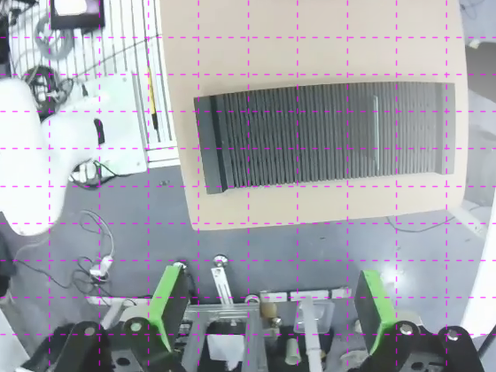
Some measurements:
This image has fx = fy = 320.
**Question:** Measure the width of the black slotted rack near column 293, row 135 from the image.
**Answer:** 0.177 metres

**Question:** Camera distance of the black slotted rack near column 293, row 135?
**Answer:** 0.565 metres

